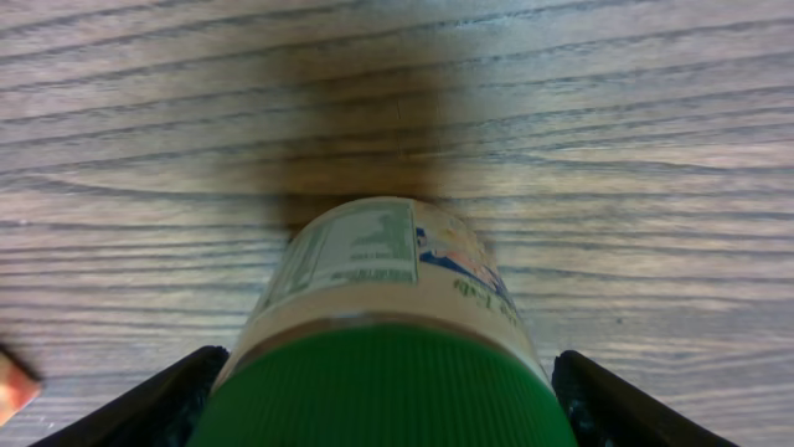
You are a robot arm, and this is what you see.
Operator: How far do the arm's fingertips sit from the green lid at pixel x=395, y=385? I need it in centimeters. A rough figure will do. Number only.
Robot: 4
